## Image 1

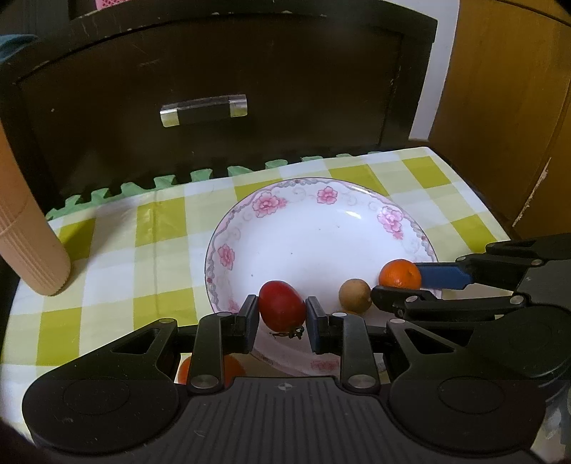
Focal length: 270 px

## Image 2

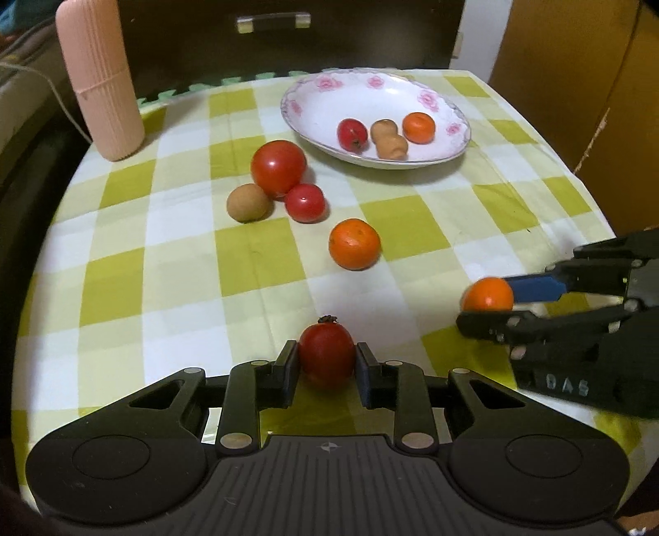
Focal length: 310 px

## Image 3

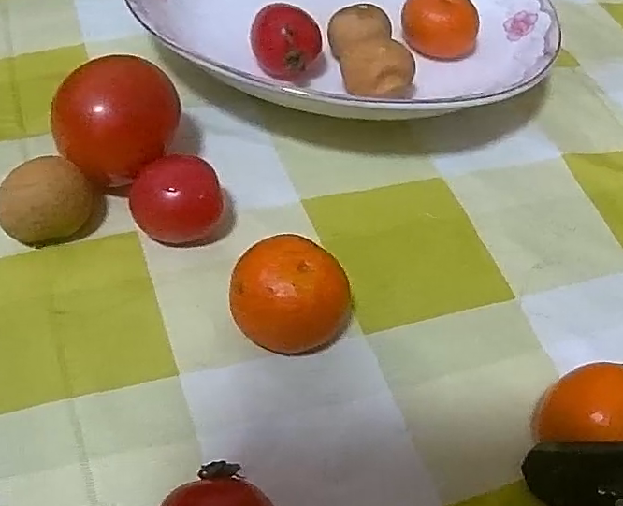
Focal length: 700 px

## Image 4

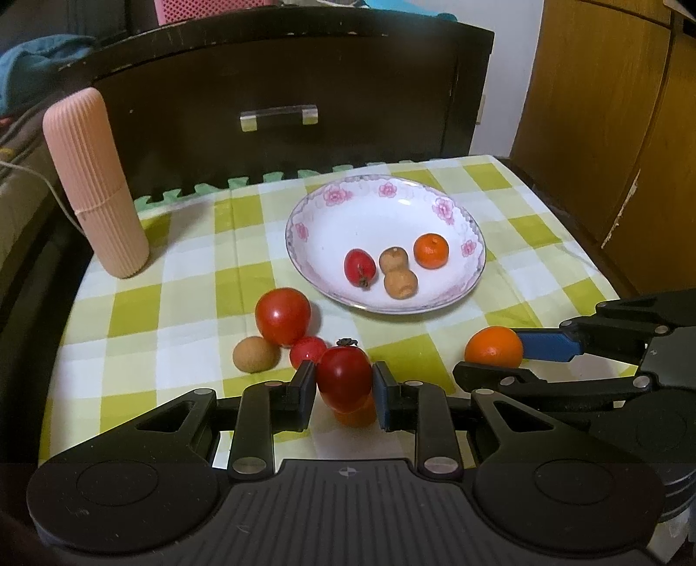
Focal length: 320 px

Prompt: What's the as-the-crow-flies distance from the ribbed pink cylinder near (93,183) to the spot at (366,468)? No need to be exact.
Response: 0.28 m

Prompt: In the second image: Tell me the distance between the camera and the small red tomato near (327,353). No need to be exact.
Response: 0.14 m

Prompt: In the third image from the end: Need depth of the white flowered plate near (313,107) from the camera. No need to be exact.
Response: 0.28 m

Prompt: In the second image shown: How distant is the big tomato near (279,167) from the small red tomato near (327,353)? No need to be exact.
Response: 0.13 m

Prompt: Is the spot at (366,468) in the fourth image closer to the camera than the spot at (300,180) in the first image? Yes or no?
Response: Yes

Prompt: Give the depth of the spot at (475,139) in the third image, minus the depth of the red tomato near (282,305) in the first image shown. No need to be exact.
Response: 0.13 m

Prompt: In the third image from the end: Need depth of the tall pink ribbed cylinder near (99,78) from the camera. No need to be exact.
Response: 0.17 m

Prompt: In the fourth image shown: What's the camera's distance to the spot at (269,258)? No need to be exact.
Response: 0.31 m

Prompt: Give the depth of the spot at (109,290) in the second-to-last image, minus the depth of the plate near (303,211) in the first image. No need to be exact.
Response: -0.05 m

